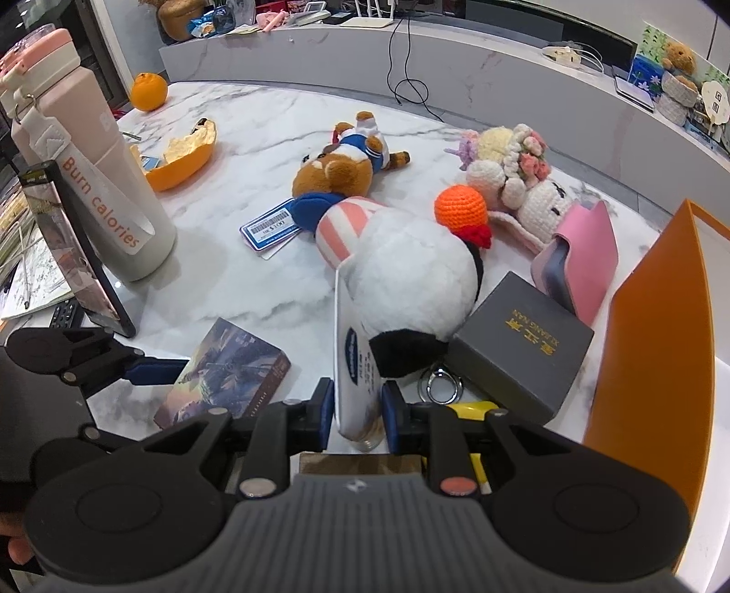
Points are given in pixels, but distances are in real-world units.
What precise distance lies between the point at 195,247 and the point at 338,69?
4.275 ft

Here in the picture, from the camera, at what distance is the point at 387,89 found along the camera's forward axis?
3.814 feet

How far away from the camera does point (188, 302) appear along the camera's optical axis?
258 mm

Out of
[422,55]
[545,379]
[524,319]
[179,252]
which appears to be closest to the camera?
[545,379]

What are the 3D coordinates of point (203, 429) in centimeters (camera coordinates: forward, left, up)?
(8.1, 4.2, -3.3)

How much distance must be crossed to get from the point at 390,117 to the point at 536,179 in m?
0.23

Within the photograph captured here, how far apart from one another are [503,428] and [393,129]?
0.37 m

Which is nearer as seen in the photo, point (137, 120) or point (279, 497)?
point (279, 497)

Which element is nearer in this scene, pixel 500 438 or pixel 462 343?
pixel 500 438

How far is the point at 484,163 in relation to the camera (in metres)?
0.23

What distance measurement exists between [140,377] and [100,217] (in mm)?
119

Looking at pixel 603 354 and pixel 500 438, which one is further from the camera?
pixel 603 354

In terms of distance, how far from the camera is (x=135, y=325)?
0.823 ft

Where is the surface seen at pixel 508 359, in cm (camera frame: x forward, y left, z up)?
(17.2, -8.1, -2.8)

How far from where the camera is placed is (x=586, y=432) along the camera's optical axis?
0.18 metres

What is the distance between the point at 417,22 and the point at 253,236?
52.54 inches

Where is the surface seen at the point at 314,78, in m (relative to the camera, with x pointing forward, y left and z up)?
(1.279, 0.203, 1.030)

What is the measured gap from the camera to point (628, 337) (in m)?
0.17

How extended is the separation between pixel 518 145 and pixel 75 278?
1.196 ft

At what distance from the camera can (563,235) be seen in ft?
0.63

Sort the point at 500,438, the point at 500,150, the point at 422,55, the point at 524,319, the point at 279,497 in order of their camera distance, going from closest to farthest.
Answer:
1. the point at 279,497
2. the point at 500,438
3. the point at 524,319
4. the point at 500,150
5. the point at 422,55

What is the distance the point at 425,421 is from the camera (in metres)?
0.10

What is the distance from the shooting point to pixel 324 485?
5.6cm
